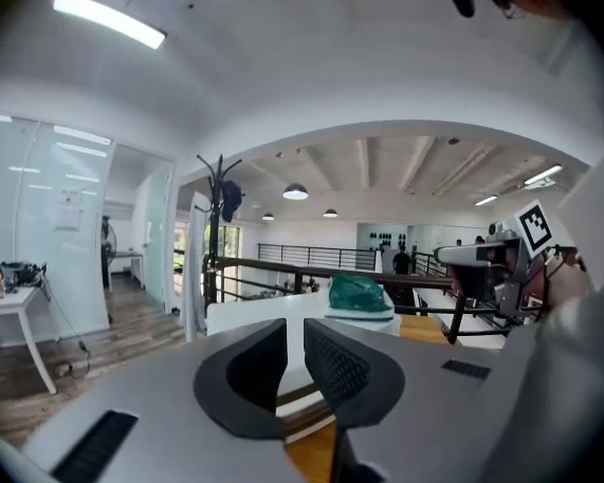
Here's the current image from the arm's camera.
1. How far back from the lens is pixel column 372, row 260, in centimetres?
598.6
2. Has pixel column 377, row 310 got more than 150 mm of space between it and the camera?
yep
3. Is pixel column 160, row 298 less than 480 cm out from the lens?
yep
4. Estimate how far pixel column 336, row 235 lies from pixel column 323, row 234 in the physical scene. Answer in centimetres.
57.1
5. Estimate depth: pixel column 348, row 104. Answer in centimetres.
107.7
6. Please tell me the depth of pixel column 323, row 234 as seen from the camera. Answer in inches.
258.4
